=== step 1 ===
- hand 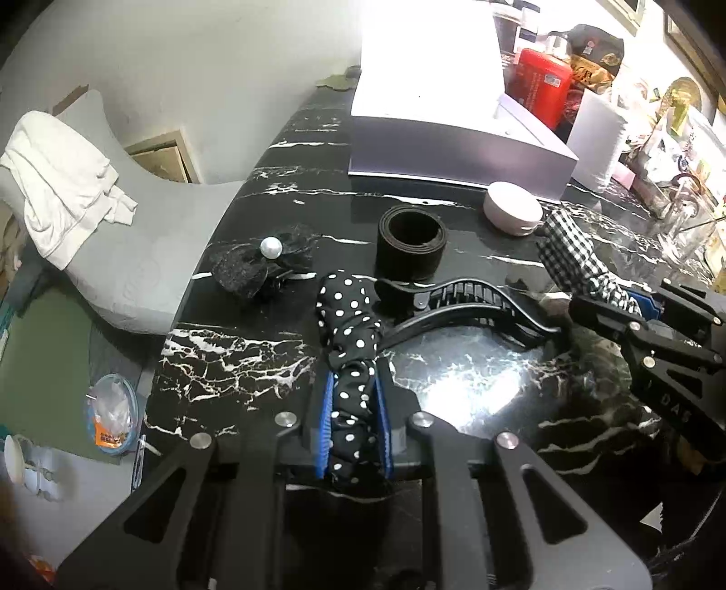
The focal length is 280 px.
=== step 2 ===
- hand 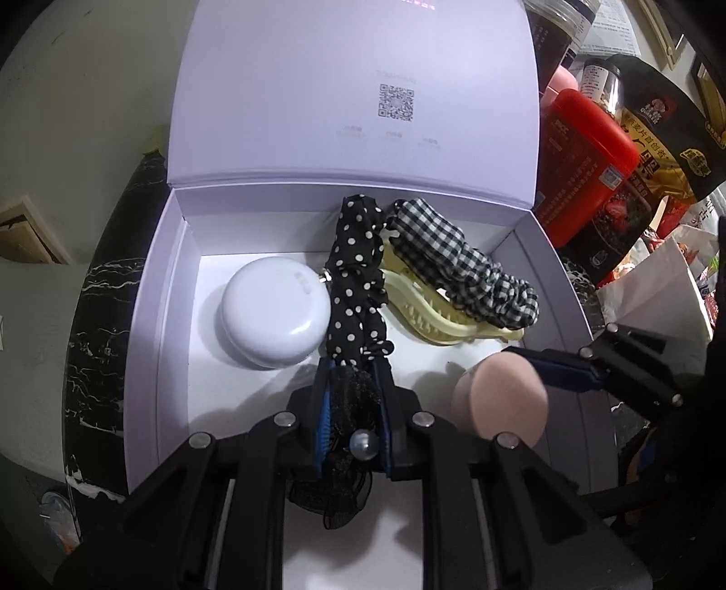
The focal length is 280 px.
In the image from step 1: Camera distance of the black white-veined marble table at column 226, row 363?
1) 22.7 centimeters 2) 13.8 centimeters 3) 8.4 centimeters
2) 13.8 centimeters

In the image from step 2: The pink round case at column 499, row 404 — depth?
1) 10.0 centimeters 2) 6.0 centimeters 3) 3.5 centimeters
1) 10.0 centimeters

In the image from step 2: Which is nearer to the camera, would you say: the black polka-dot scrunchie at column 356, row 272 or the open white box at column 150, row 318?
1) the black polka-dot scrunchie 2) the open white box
2) the open white box

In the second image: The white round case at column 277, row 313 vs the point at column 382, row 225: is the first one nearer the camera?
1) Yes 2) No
1) Yes

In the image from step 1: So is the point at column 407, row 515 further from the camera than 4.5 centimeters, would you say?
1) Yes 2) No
1) Yes

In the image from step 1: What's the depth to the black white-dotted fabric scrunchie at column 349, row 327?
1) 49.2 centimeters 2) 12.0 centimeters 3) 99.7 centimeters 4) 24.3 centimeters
2) 12.0 centimeters

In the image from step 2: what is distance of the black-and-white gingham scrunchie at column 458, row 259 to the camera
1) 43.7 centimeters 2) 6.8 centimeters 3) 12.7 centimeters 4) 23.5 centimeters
3) 12.7 centimeters

